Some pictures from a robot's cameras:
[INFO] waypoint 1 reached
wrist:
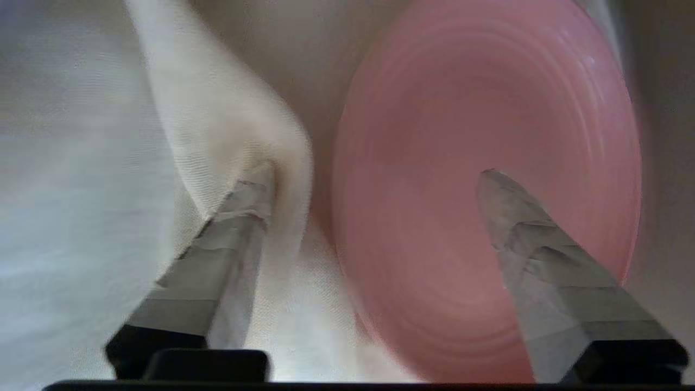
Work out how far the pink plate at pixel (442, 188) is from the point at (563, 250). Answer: 7.8 cm
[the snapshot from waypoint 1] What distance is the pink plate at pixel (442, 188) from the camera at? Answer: 16.7 cm
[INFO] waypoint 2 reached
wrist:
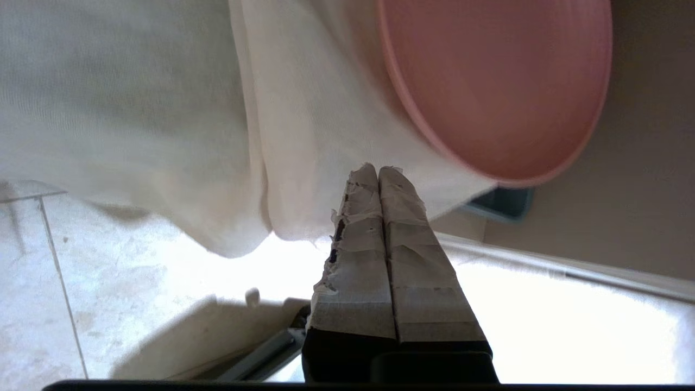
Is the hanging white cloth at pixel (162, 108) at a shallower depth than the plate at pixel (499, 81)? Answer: yes
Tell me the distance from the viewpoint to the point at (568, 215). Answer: 28.3 cm
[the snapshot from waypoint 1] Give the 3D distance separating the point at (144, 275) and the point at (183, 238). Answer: 1.8 cm
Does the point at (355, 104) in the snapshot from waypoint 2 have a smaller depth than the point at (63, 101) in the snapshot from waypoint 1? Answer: no
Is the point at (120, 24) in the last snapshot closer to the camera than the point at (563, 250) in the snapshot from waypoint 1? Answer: no
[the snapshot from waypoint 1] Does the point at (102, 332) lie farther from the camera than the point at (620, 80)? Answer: no
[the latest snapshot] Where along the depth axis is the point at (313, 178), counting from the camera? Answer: 19.8 cm
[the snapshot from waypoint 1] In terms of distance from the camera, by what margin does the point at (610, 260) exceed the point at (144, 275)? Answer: 8.9 cm
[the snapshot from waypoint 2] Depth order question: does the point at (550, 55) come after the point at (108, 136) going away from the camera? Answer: yes
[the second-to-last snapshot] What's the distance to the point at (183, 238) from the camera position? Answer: 12.7 cm
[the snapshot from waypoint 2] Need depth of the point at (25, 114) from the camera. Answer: 14.0 cm
